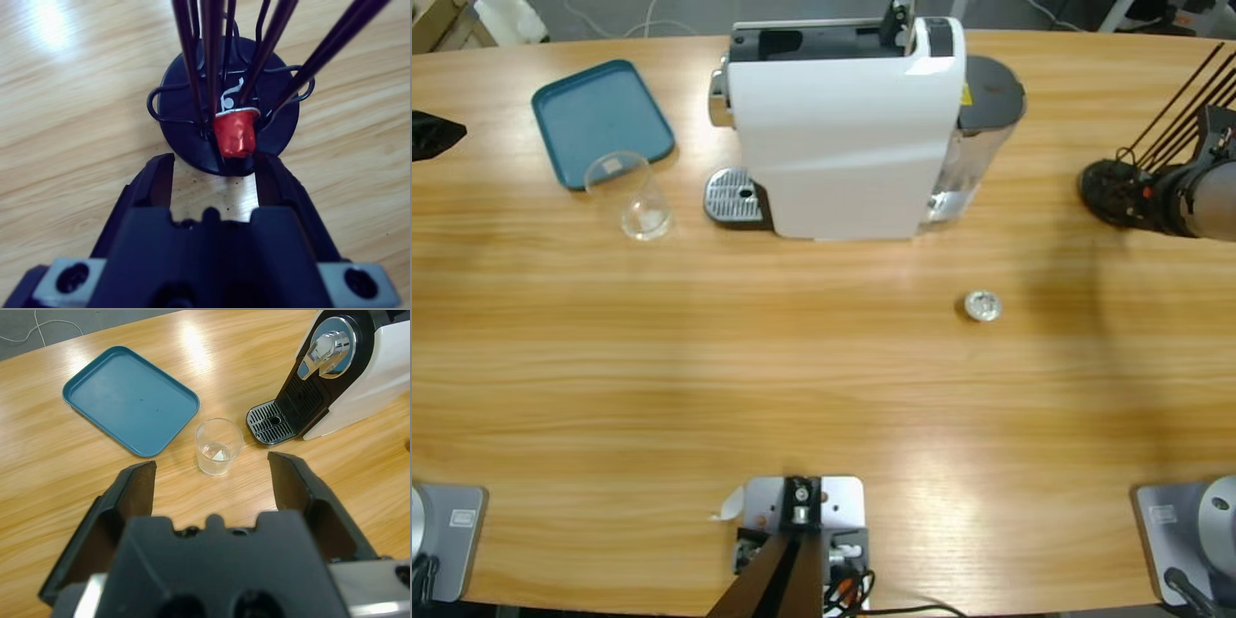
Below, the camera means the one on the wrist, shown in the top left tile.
> Would the red capsule seen at (235, 134) go between two walls 2 inches apart?
yes
> What's the distance to the red capsule seen at (235, 134) from the camera position?
4.4 inches
